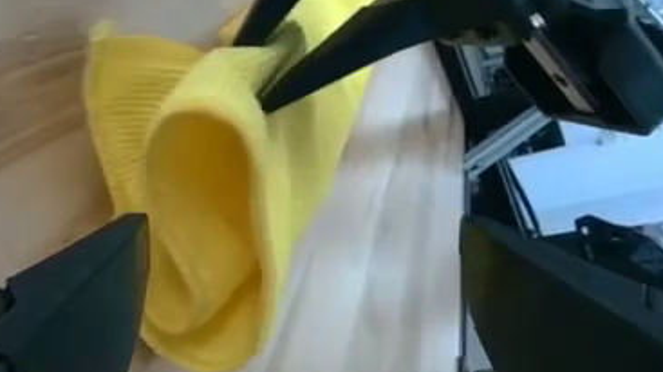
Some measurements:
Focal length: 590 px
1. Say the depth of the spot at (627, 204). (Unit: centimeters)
352.2
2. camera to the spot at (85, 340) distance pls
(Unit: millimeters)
75
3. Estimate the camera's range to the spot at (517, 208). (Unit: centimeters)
81.1
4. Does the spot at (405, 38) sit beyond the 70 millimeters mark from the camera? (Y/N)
Y
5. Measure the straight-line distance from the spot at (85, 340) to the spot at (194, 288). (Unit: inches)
2.5
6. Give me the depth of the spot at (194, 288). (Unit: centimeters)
13.7
